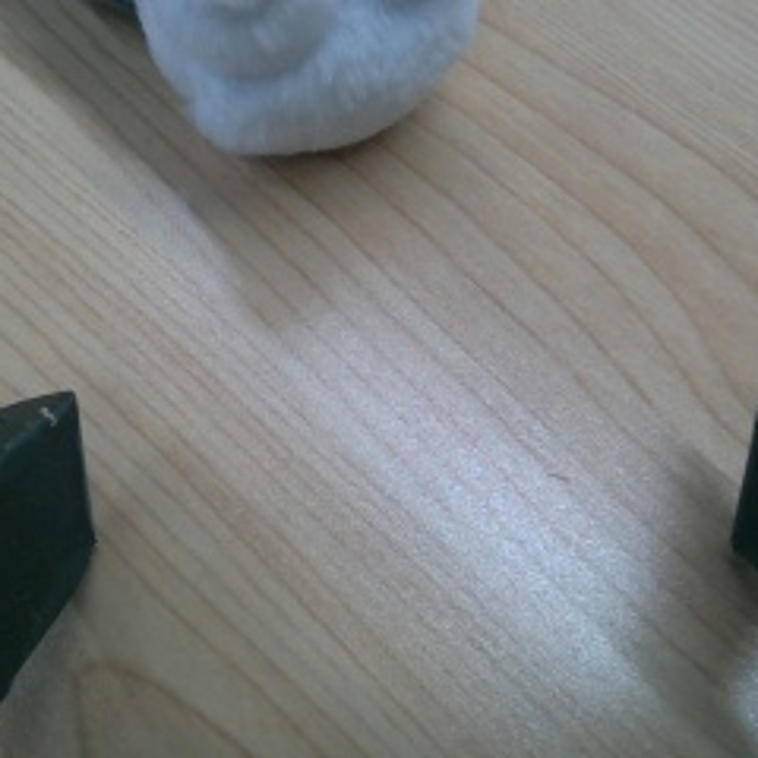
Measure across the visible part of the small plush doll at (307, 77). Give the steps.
Real size ≈ 4.3 cm
Edges: (165, 77), (440, 77)
Apparent size = 440 - 165 = 275 px
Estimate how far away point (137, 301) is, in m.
0.116
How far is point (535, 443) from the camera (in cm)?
10.5
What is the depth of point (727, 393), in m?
0.108
